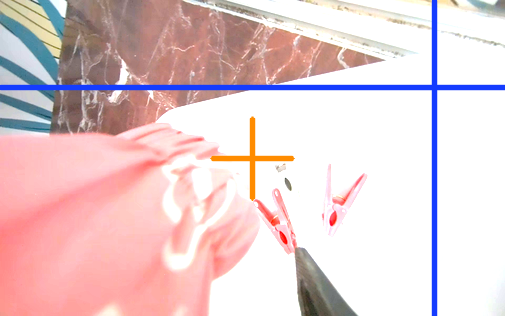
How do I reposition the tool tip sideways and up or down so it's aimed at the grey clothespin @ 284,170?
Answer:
1.3 inches to the right / 0.2 inches up
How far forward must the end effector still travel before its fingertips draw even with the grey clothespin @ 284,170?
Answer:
3.0 inches
